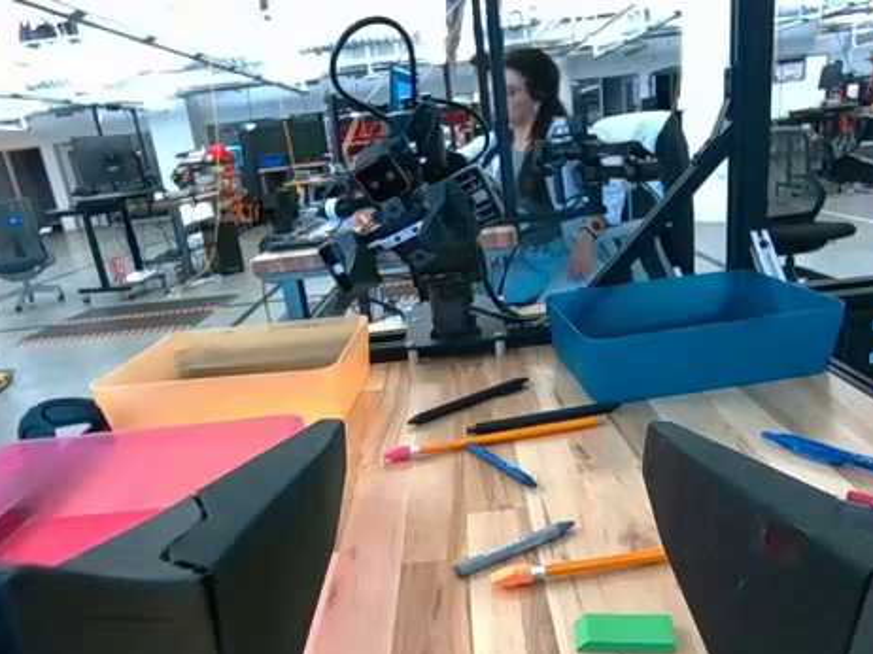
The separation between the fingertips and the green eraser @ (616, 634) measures 25.4cm.
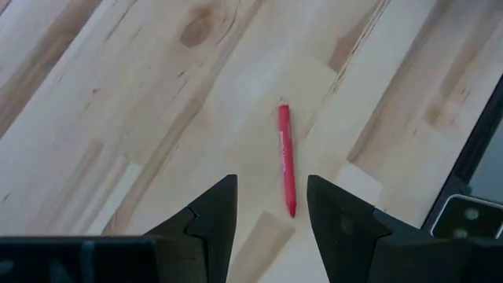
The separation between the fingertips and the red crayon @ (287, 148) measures 10.0cm.
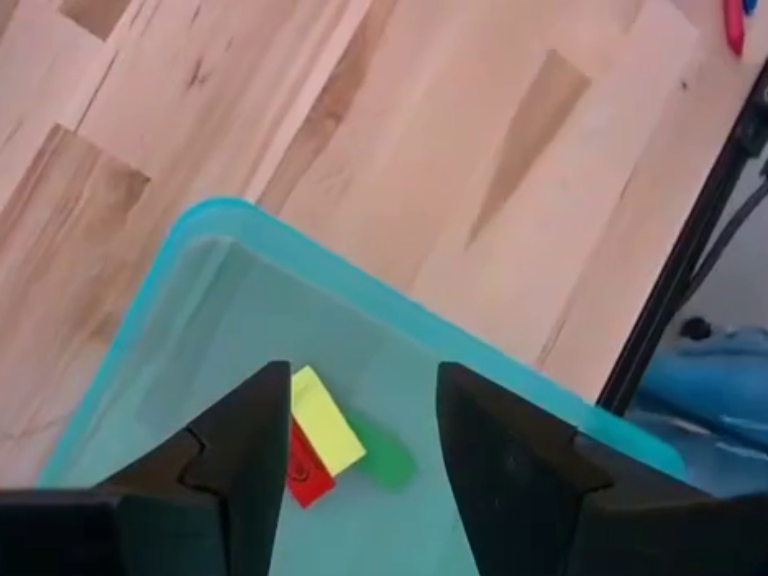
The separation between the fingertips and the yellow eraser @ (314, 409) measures 14.6cm.
